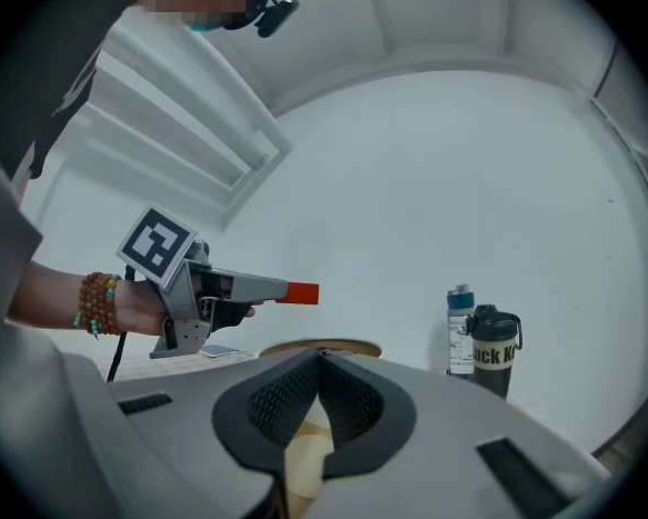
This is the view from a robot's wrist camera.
Prompt: is the spot at pixel (340,112) behind the spot at pixel (246,126) depth-wise
Response: no

Prompt: Figure out whether the spot at pixel (395,229) or the spot at pixel (277,246) is nearer the camera.
Response: the spot at pixel (395,229)

Prompt: Is the spot at pixel (319,168) less than 35 cm from the camera?
Response: no

Prompt: Say how far the spot at pixel (395,229) is from the spot at pixel (319,168).
Response: 48.5 cm

Prompt: Give me the range from the camera to the spot at pixel (202,191).
Response: 87.8 cm

Prompt: What is the distance between the camera and the spot at pixel (270,183)?
Response: 89.2 cm

